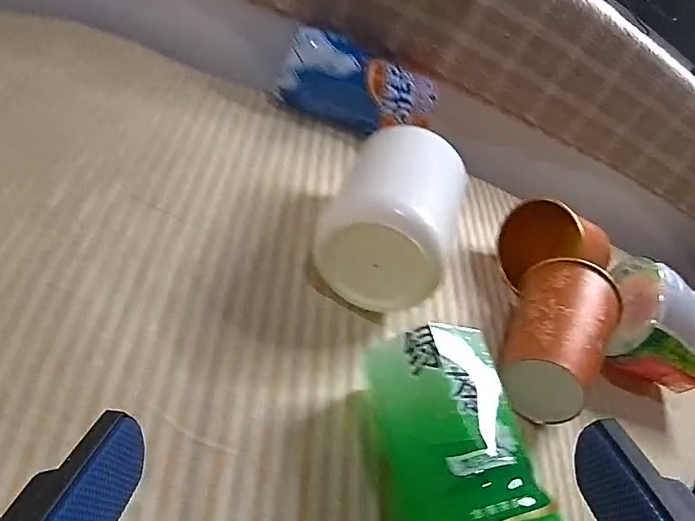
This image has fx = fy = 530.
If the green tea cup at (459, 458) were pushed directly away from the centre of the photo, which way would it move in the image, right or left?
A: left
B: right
B

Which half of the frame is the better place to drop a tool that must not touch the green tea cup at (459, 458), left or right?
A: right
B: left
B

